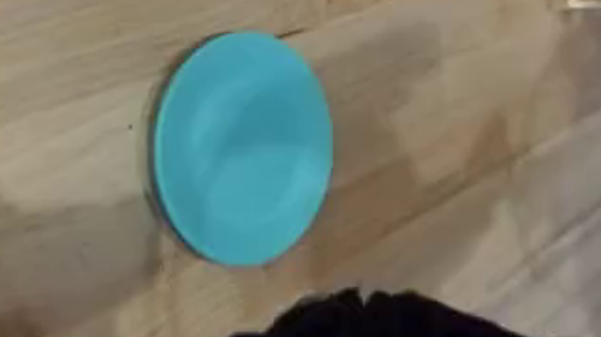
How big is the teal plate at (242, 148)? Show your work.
True size ≈ 11.5 cm
Edges: (240, 32), (240, 267)
Size in pixels = 267 - 32 = 235 px
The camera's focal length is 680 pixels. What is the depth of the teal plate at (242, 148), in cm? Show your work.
Depth = focal length * true size / size in pixels = 680 * 11.5 / 235 = 33.3 cm
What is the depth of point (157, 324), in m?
0.330
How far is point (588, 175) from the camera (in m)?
0.578
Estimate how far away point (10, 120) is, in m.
0.272
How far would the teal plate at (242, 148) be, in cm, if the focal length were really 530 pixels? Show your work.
Depth = focal length * true size / size in pixels = 530 * 11.5 / 235 = 25.9 cm
